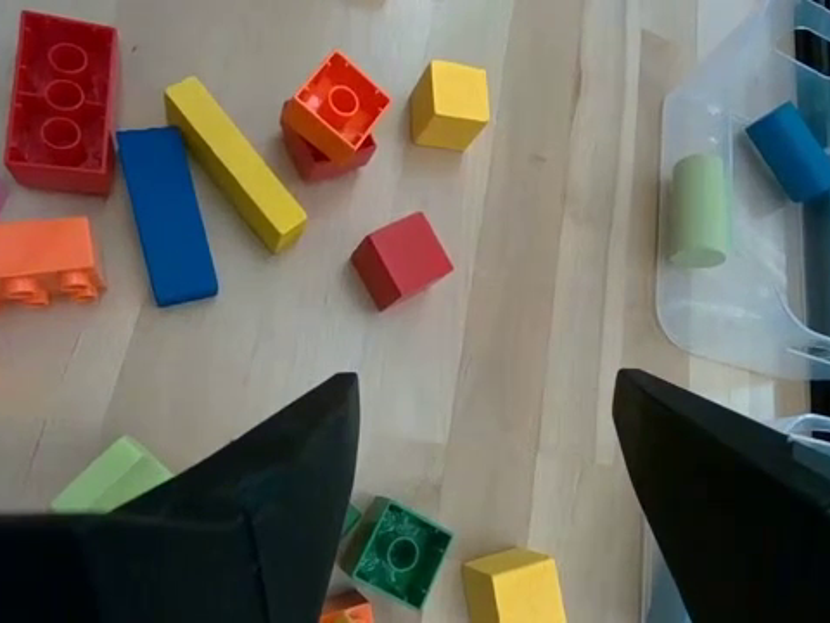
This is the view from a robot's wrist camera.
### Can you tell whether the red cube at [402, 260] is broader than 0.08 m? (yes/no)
No.

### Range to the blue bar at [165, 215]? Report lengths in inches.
It's roughly 8.9 in from the lens.

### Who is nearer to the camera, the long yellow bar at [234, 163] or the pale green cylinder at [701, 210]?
The long yellow bar, I think.

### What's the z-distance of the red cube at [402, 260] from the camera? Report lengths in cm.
Approximately 24.1 cm.

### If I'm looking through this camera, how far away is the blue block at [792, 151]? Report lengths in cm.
The camera is 36.3 cm from the blue block at [792, 151].

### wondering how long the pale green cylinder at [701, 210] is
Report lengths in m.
close to 0.066 m

